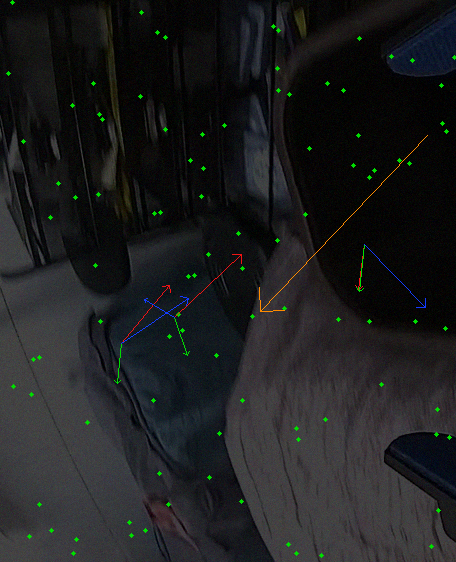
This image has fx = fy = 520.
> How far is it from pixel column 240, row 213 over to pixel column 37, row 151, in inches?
17.4 inches
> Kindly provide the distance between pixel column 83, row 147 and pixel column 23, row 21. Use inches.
7.0 inches
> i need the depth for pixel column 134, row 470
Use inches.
41.5 inches
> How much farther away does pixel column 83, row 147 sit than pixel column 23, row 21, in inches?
4.8 inches
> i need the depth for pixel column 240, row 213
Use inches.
37.3 inches
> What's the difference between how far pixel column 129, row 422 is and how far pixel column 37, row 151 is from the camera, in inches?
19.7 inches
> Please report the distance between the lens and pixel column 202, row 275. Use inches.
53.2 inches
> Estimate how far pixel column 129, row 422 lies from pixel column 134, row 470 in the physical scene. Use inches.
4.2 inches
